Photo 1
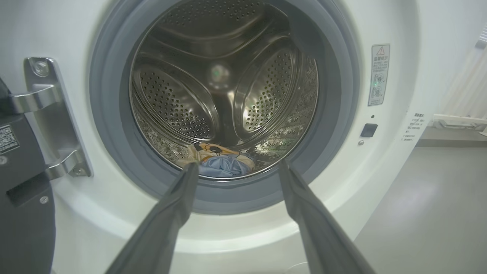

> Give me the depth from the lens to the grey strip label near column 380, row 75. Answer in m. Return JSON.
{"result_m": 0.234}
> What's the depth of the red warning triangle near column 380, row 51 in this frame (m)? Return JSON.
{"result_m": 0.216}
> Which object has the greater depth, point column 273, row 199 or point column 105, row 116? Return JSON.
{"result": "point column 273, row 199"}
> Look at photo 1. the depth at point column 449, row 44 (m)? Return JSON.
{"result_m": 0.211}
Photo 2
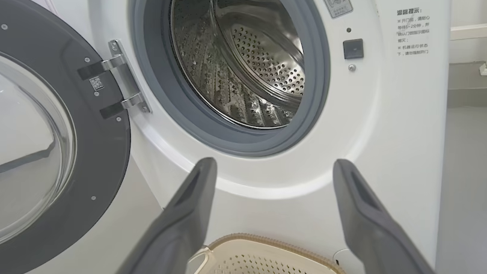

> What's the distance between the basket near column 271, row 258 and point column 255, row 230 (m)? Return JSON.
{"result_m": 0.062}
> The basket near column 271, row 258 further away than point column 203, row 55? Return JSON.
{"result": false}
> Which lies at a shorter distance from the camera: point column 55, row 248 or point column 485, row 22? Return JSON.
{"result": "point column 55, row 248"}
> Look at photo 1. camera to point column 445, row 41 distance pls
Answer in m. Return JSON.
{"result_m": 0.208}
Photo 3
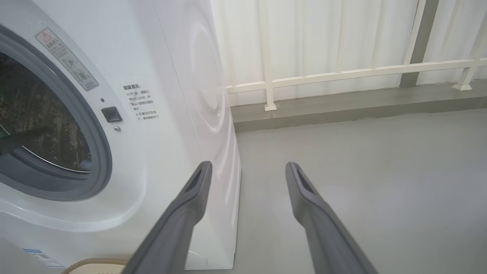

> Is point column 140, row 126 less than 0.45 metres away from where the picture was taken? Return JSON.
{"result": true}
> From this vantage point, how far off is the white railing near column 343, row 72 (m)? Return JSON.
{"result_m": 0.966}
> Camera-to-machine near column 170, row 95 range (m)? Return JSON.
{"result_m": 0.233}
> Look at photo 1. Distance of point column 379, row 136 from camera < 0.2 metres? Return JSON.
{"result": false}
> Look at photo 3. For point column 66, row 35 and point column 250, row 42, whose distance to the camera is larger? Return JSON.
{"result": "point column 250, row 42"}
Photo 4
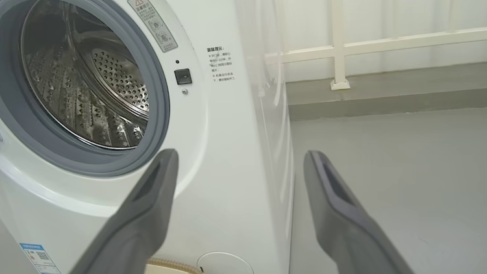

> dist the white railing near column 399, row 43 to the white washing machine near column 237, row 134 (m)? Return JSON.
{"result_m": 0.898}
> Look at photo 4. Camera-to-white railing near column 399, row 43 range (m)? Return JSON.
{"result_m": 1.081}
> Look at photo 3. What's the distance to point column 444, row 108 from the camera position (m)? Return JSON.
{"result_m": 0.900}
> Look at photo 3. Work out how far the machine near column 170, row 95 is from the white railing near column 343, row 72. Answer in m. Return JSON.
{"result_m": 0.997}
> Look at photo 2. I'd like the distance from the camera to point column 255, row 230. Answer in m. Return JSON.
{"result_m": 0.578}
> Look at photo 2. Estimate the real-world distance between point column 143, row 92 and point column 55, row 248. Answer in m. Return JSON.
{"result_m": 0.300}
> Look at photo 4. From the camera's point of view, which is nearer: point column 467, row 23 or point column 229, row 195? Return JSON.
{"result": "point column 229, row 195"}
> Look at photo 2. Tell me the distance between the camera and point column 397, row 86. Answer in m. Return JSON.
{"result_m": 0.300}
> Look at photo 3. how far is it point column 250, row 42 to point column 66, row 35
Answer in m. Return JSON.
{"result_m": 0.869}
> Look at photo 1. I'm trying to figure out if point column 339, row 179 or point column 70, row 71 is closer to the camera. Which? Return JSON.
{"result": "point column 70, row 71"}
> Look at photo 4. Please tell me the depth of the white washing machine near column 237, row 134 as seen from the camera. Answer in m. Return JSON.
{"result_m": 0.440}
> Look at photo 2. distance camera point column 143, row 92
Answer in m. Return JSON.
{"result_m": 0.537}
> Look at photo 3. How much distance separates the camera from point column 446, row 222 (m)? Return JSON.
{"result_m": 0.477}
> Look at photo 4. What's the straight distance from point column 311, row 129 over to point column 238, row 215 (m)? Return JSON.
{"result_m": 0.704}
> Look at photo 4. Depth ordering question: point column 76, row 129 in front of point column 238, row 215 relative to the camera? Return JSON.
{"result": false}
